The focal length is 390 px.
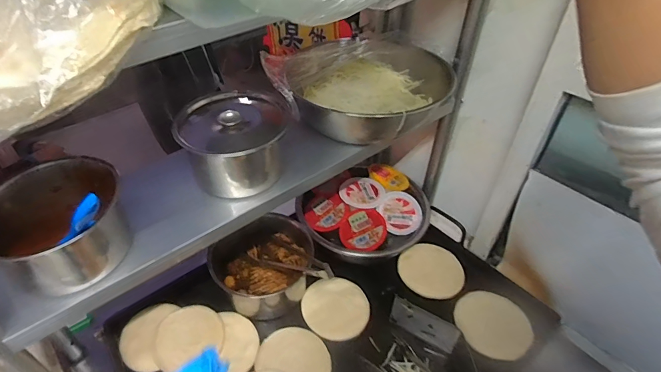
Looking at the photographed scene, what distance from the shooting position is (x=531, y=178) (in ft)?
2.304

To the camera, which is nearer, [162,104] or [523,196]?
[523,196]

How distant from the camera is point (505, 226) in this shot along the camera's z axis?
2.594 ft

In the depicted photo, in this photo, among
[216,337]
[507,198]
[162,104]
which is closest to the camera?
[216,337]

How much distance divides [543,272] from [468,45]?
43.8 cm

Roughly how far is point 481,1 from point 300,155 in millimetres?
375

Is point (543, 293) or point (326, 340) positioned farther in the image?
point (543, 293)

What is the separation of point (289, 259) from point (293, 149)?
22.0 centimetres

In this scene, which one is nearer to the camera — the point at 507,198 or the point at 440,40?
the point at 440,40

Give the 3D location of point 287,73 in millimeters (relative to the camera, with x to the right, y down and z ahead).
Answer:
(-72, -179, 605)

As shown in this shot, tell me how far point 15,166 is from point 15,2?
47.64 inches

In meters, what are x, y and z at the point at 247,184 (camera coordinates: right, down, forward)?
(-0.123, -0.002, 0.550)

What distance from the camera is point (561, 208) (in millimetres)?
692

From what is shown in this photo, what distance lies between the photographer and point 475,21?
0.638m

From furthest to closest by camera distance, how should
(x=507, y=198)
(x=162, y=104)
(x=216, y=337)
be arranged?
(x=162, y=104) → (x=507, y=198) → (x=216, y=337)

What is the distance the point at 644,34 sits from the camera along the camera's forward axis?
21.6 centimetres

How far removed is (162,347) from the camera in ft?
2.116

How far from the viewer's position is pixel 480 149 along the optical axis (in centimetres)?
76.2

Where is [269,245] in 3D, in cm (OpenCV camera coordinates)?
(-12.9, 12.3, 79.3)

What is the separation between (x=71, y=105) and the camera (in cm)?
26.1

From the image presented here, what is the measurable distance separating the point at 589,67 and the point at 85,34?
33.5cm

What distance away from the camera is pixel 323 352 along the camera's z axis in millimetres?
670

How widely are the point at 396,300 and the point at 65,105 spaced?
0.612 m
